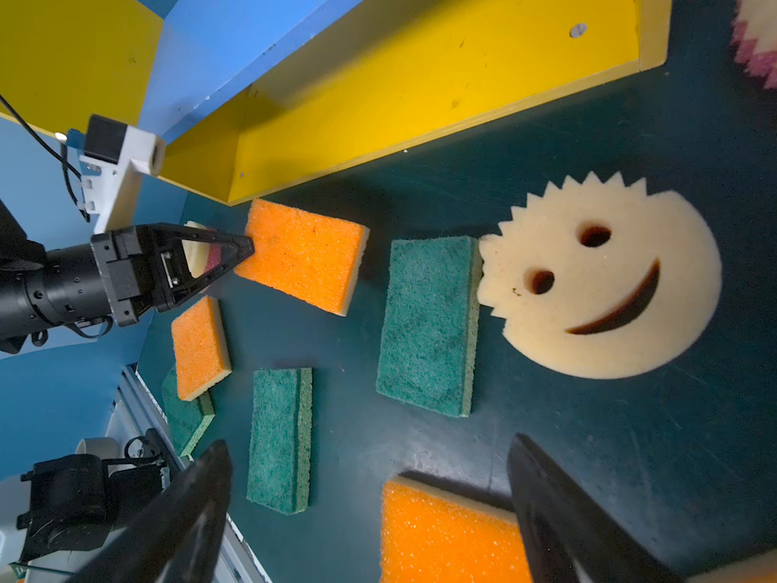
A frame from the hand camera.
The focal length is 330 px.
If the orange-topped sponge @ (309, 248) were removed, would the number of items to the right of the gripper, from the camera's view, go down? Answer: no
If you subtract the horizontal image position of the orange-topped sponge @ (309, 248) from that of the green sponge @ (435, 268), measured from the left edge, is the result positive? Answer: yes
